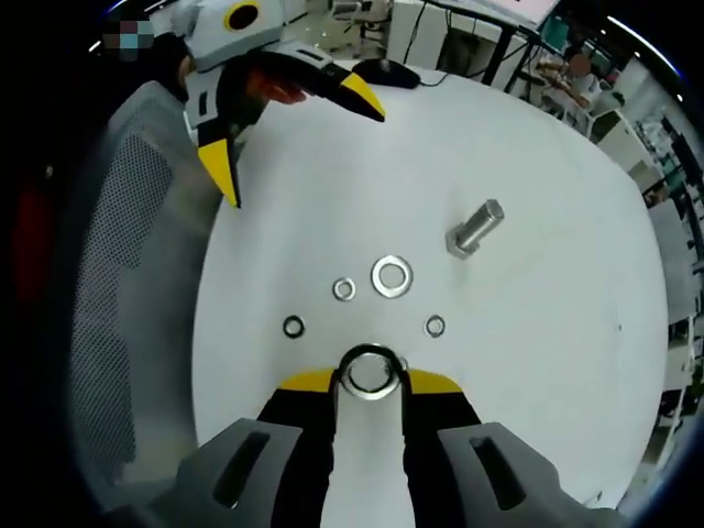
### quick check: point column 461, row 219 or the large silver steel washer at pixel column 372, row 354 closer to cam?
The large silver steel washer at pixel column 372, row 354

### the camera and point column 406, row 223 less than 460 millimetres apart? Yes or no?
Yes

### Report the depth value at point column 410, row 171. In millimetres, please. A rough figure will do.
230 millimetres

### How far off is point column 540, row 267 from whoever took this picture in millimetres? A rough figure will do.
206 millimetres

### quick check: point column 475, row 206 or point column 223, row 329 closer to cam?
Point column 223, row 329

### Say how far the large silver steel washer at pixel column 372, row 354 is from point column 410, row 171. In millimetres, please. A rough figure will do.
190 millimetres

